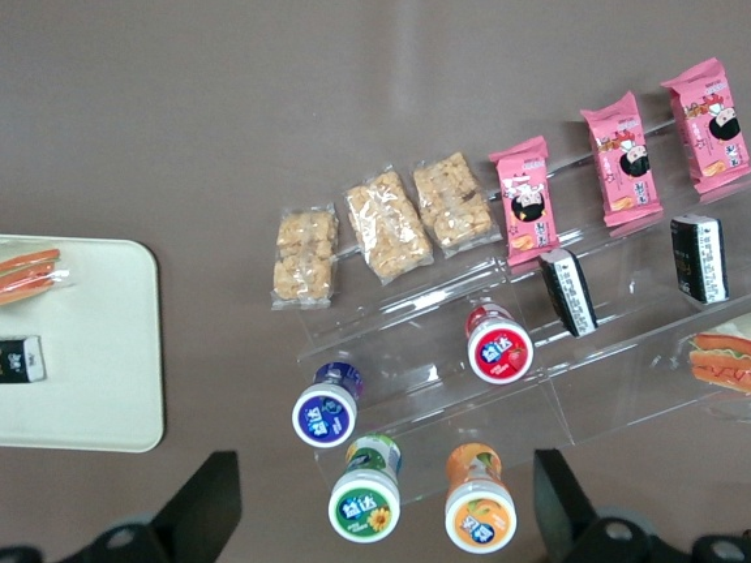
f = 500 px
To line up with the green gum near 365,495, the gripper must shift left.
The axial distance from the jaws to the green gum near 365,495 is 211 millimetres.
